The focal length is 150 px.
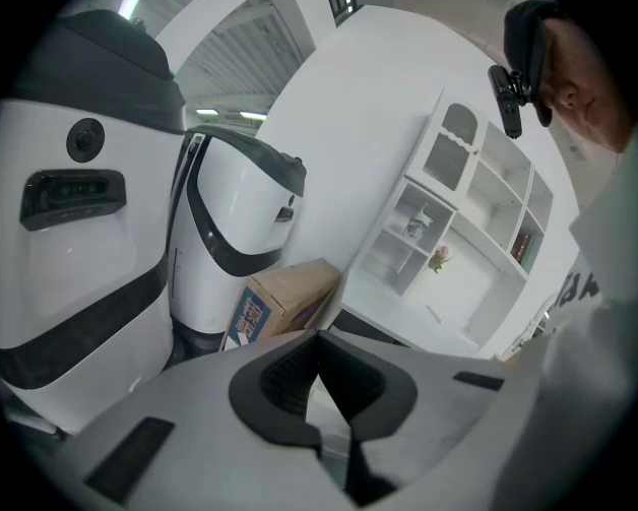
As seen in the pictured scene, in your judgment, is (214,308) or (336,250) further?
(336,250)

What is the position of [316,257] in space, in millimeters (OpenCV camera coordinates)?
(-17, 14, 1015)

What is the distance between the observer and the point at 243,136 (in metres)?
0.424

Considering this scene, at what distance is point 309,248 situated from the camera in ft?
3.344

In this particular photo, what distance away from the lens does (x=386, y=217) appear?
65.9 cm

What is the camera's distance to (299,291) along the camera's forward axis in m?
0.492

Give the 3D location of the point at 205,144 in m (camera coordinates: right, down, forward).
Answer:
(-0.388, -0.383, 0.387)

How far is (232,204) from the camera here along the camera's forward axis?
1.473 ft

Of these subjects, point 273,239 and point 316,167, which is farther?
point 316,167

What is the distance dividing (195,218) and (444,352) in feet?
3.150

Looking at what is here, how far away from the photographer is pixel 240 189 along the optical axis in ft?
1.446

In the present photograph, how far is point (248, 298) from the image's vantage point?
0.414 metres

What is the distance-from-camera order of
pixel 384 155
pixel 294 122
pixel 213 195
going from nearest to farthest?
pixel 213 195 → pixel 384 155 → pixel 294 122

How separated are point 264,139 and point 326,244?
0.968 meters

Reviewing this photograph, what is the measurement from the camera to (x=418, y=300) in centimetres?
87.4

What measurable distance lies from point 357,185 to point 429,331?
84.5 centimetres

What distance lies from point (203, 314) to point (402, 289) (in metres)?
0.935

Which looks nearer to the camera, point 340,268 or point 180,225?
point 180,225

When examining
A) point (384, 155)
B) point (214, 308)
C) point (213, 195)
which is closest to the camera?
point (213, 195)

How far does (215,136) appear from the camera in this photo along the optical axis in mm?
386

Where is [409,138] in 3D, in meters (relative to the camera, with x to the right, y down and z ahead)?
(0.566, -0.727, 0.738)

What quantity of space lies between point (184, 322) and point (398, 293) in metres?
1.057

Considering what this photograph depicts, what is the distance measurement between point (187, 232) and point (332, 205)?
0.776 meters
